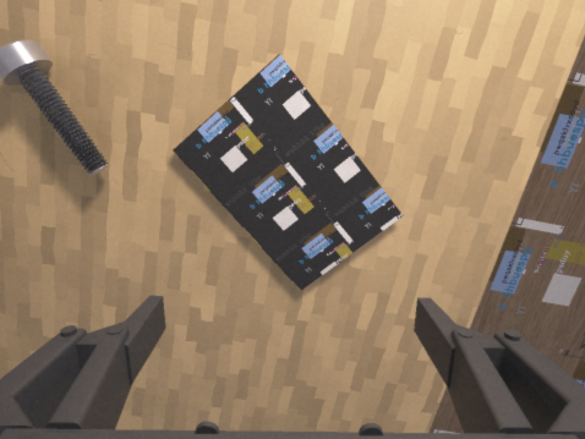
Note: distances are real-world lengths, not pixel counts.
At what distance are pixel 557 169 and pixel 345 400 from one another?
947 mm

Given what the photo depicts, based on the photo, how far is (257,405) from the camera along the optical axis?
414 mm

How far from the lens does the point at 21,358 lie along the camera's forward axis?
39.2cm

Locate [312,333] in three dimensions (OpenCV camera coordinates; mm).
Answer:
(21, 118, 387)

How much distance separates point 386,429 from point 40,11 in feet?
1.714

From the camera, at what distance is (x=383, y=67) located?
0.311m

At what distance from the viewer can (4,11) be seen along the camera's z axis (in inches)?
11.61

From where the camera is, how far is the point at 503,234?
14.03 inches

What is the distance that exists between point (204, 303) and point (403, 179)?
0.742 feet

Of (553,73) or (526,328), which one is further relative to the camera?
(526,328)

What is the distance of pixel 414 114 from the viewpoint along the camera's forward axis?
0.323m

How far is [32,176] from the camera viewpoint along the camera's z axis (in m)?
0.334

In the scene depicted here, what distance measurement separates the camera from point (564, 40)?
0.307 metres

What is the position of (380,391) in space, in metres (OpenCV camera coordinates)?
(0.095, 0.188, 0.410)

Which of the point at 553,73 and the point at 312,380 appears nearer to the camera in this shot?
the point at 553,73

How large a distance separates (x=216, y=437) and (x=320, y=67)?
0.964ft

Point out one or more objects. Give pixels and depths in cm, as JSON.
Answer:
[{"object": "book", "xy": [288, 175], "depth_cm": 32.6}, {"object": "bolt", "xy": [31, 71], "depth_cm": 28.6}]
